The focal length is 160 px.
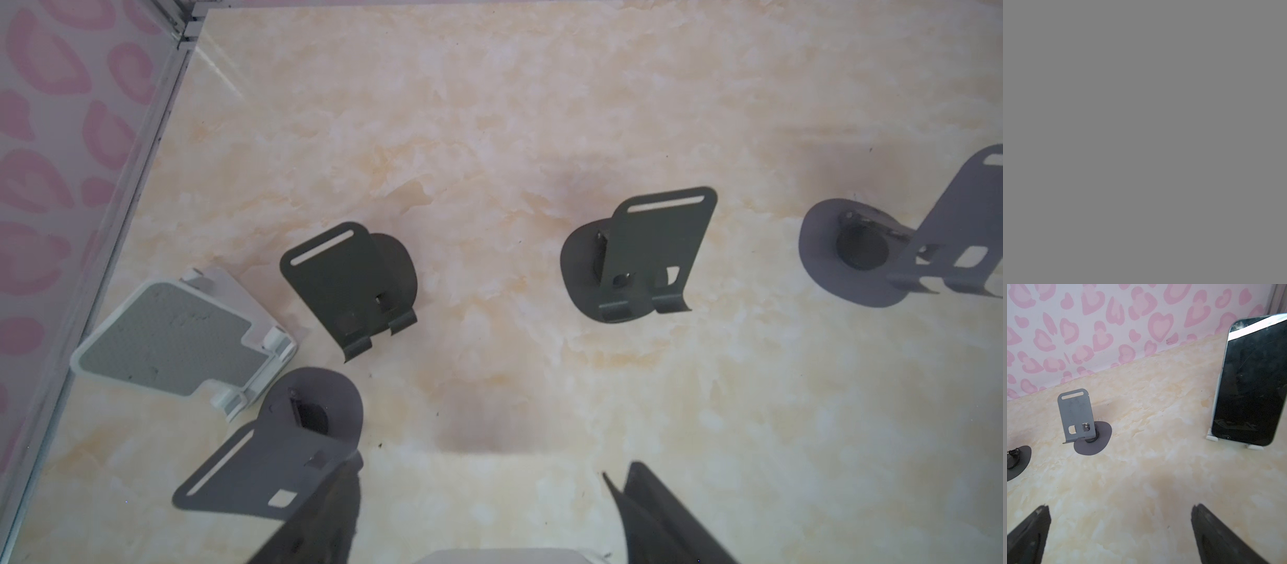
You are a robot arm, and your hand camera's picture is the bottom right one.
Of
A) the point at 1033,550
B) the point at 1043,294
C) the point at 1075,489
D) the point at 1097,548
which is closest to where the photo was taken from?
the point at 1033,550

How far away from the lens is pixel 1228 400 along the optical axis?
0.24 m

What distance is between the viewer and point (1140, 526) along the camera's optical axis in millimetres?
205

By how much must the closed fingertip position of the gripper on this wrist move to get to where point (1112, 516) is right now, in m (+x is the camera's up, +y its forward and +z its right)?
(-0.071, 0.123, -0.032)

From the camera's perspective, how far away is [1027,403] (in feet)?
1.51

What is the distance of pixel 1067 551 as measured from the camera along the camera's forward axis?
0.19 meters

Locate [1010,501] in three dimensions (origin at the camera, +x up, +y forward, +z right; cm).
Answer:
(-13.5, 24.9, -25.3)

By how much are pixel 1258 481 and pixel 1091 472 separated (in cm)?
23.8

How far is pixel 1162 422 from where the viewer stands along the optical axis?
311mm

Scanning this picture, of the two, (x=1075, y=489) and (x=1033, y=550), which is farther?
(x=1075, y=489)

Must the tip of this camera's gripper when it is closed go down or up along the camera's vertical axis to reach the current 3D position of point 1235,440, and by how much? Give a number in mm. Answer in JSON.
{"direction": "up", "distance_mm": 29}

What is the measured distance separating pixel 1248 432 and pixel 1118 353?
41.5cm

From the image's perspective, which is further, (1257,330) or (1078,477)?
(1078,477)

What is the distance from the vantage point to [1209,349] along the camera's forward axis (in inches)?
17.48

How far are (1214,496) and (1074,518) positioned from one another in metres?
0.20

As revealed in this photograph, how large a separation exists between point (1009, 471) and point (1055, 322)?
39.1 centimetres

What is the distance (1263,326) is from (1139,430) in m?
0.21

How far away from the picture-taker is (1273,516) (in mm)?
199

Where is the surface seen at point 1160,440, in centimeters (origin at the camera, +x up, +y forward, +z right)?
(-2.8, 28.4, 2.1)

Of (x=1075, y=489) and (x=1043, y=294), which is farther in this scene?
(x=1043, y=294)

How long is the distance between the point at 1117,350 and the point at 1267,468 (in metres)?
0.46

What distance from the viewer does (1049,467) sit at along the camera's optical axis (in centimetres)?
28.5

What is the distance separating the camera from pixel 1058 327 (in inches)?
16.52

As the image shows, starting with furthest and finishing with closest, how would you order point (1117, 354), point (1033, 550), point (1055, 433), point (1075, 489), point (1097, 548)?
point (1117, 354) → point (1055, 433) → point (1075, 489) → point (1097, 548) → point (1033, 550)

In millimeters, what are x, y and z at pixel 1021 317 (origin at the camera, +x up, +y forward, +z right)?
(281, 385, -352)

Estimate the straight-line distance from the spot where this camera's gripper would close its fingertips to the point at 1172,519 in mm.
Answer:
138

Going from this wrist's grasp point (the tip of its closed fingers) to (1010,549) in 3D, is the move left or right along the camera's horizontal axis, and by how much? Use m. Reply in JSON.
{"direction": "left", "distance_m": 0.037}
